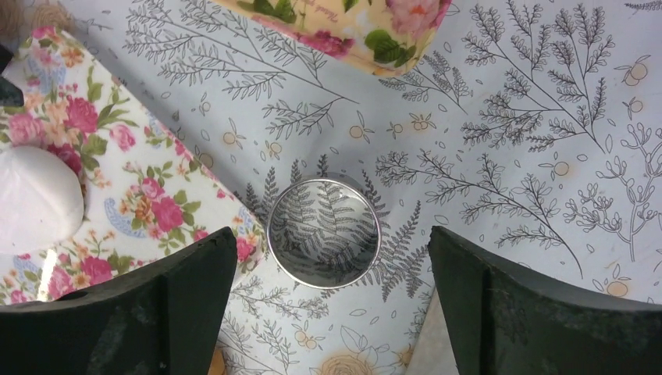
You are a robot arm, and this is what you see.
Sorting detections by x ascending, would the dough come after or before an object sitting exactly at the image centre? before
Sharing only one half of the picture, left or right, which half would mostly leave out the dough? right
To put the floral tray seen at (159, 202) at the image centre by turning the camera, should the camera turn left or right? left
